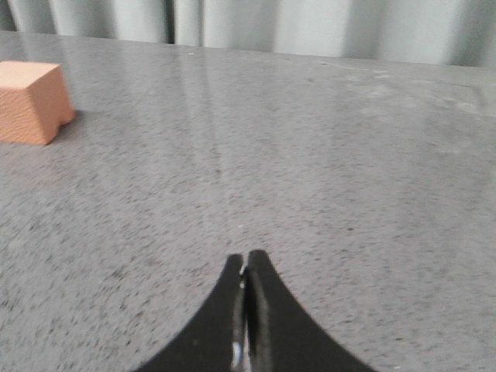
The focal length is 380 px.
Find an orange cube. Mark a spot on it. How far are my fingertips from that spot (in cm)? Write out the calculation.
Where the fingertips would meet: at (255, 281), depth ≈ 11.7 cm
Orange cube: at (33, 103), depth ≈ 34.6 cm
Ahead = object depth − fingertip depth = 34.6 − 11.7 = 22.9 cm
Right of the fingertips ≈ -19.3 cm
Down from the fingertips ≈ -9.8 cm
Straight-line distance = √(ahead² + right² + down²) = √(22.9² + (-19.3)² + (-9.8)²) = 31.5 cm
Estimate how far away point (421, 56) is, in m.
0.613
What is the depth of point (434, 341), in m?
0.216
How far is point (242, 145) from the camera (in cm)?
38.3
